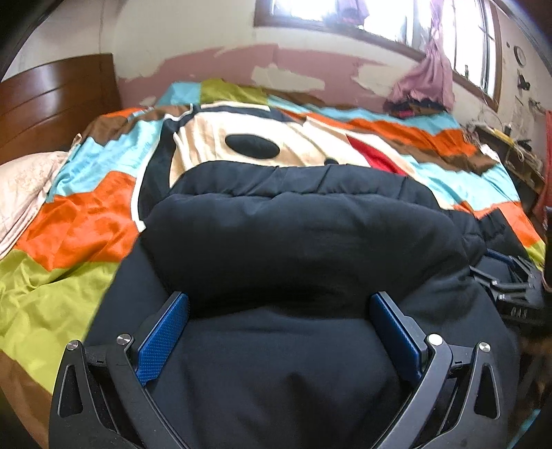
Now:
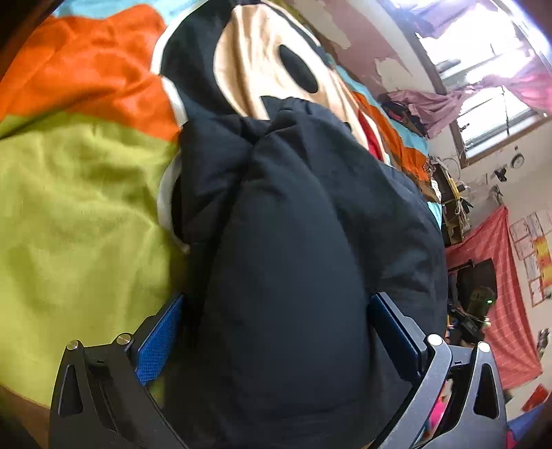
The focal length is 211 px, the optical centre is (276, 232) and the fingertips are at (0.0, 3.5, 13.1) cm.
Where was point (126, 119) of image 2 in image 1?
[117, 258]
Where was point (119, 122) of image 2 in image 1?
[114, 261]
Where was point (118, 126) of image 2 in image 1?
[115, 264]
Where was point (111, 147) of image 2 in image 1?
[112, 277]
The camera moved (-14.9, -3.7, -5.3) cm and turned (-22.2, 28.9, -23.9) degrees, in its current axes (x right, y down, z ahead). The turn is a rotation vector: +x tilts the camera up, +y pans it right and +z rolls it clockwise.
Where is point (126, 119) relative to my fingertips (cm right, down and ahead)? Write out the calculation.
Match in image 1: (117, 258)
Lens distortion: too large to triangulate
Estimated depth ≈ 12.9 cm
Right of the camera ≈ -13.1 cm
Down from the camera ≈ -9.8 cm
From the fingertips = (right, down, depth) - fingertips = (-13.1, -9.8, 12.9) - (0.0, 3.5, 13.1) = (-13.1, -13.3, -0.2) cm
Would the fingertips close on that exact spot? no
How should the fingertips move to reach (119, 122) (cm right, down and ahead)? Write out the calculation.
Match in image 1: (114, 261)
Lens distortion: too large to triangulate
Estimated depth ≈ 12.7 cm
Right of the camera ≈ -13.7 cm
Down from the camera ≈ -9.6 cm
From the fingertips = (right, down, depth) - fingertips = (-13.7, -9.6, 12.7) - (0.0, 3.5, 13.1) = (-13.7, -13.1, -0.4) cm
Would the fingertips close on that exact spot? no
